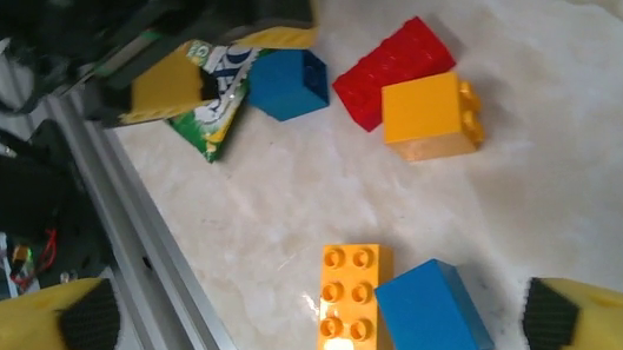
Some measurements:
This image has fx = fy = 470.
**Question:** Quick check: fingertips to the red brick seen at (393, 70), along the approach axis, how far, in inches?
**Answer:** 6.9 in.

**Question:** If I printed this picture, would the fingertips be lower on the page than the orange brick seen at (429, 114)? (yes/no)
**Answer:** Yes.

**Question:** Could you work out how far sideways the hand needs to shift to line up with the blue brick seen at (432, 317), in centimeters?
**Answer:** Right 4.5 cm.

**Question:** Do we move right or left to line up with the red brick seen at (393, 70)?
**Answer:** Right.

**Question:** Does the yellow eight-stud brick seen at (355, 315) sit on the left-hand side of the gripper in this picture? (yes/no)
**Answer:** No.

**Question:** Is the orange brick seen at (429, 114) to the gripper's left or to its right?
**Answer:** Right.

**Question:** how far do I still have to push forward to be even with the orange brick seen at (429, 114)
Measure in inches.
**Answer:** 5.2 in.

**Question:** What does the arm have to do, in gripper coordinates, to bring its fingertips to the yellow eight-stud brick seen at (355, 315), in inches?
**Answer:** Right 0.6 in; down 4.0 in; forward 3.5 in.

